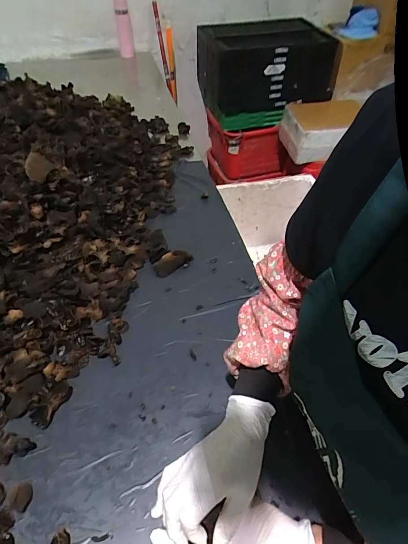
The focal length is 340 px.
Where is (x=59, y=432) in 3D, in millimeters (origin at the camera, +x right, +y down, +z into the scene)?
(-221, 245, 514)

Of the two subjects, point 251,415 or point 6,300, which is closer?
point 251,415

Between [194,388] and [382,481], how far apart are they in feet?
1.084

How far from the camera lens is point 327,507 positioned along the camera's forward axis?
0.434 metres

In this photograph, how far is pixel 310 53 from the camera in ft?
5.016

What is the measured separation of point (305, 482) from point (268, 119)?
1.670 m

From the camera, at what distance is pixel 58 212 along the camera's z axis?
706mm

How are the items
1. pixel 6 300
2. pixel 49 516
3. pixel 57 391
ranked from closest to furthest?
pixel 49 516 < pixel 57 391 < pixel 6 300

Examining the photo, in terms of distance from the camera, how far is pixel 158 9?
5.040 ft

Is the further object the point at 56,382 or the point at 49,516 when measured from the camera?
the point at 56,382

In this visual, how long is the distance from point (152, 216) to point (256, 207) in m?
0.545

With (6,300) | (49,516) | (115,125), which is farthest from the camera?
(115,125)

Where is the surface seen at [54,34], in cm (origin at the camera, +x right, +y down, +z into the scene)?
(-70.0, -111.2, 157.2)

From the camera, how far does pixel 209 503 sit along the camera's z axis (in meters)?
0.336

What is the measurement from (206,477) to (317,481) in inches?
7.84

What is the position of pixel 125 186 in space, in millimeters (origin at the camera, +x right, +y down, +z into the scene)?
(-192, -208, 817)

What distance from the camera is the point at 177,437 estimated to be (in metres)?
0.500

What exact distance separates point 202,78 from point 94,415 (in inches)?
66.79

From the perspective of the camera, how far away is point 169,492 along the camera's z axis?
361 millimetres

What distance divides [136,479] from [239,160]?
164.2cm

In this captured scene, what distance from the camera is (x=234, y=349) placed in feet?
1.408

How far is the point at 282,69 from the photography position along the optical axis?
5.083 ft

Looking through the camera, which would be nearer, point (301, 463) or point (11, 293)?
point (301, 463)
